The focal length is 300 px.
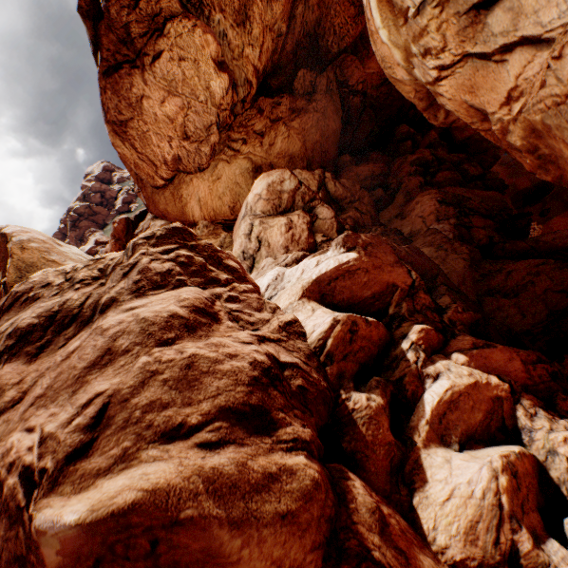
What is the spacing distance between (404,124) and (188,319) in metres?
37.9

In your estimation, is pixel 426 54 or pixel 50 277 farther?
pixel 50 277

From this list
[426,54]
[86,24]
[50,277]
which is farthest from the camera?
[86,24]

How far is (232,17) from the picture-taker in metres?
22.9

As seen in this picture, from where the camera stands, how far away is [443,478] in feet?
31.0

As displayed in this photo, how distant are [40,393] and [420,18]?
1846 cm

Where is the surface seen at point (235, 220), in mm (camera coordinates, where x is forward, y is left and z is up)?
(34436, 5567, 7193)

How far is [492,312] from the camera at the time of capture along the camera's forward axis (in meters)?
18.4

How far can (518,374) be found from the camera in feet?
38.0

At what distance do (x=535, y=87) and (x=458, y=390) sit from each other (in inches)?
377

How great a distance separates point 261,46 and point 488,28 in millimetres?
21302

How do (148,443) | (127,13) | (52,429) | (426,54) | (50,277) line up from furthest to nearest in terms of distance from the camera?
1. (127,13)
2. (50,277)
3. (426,54)
4. (52,429)
5. (148,443)

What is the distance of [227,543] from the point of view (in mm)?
6427

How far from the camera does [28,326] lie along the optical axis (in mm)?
12437

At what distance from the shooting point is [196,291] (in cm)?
1308

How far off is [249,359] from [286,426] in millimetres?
2240

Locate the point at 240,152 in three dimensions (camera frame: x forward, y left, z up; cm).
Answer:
(3042, 435, 1322)

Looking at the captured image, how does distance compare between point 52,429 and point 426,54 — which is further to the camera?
point 426,54

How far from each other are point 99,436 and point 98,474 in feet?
3.15

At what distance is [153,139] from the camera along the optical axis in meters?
26.7

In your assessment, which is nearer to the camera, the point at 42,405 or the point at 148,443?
the point at 148,443

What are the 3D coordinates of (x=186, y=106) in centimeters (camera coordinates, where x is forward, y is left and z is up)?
(2541, 818, 1489)

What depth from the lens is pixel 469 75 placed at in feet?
34.2
